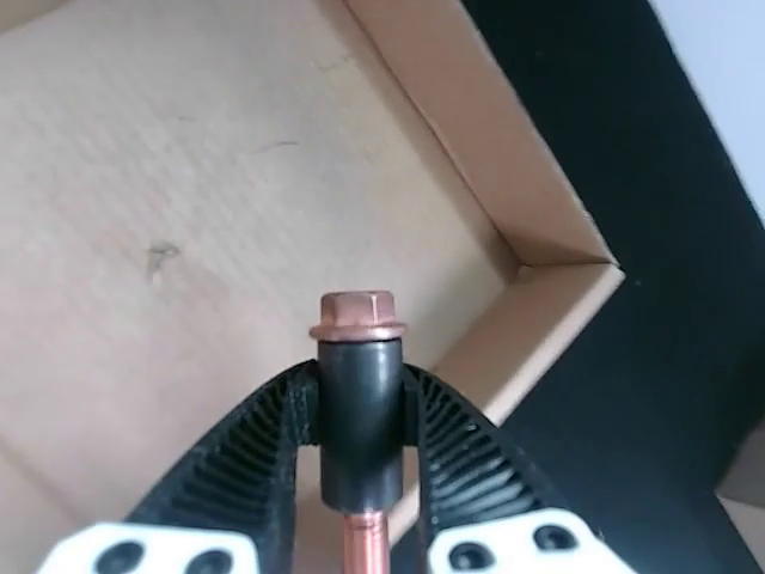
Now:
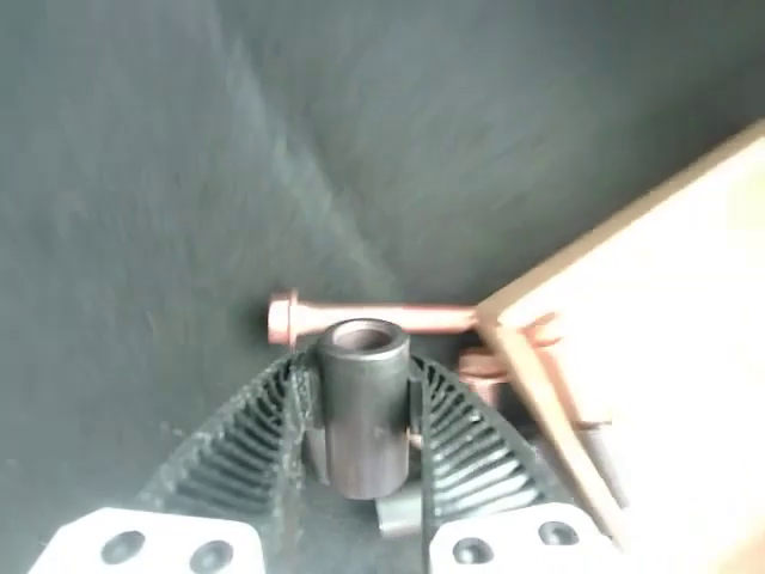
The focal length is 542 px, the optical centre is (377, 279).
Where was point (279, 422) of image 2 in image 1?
on the gripper
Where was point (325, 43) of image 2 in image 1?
out of view
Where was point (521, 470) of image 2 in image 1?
on the gripper
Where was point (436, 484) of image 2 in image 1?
on the gripper
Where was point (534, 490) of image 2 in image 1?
on the gripper
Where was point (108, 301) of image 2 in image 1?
out of view
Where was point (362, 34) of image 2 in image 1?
out of view
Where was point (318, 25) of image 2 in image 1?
out of view
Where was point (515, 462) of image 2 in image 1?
on the gripper
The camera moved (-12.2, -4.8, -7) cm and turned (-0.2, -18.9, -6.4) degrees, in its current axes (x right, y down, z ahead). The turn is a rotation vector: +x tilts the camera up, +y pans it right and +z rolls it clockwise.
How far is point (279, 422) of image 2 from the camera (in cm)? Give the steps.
Same point in image 1: it moves with the camera, so can't triangulate
Estimated depth ≈ 10.7 cm
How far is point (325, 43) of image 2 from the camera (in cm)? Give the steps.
Same point in image 1: out of view, so can't triangulate
Estimated depth ≈ 22.8 cm
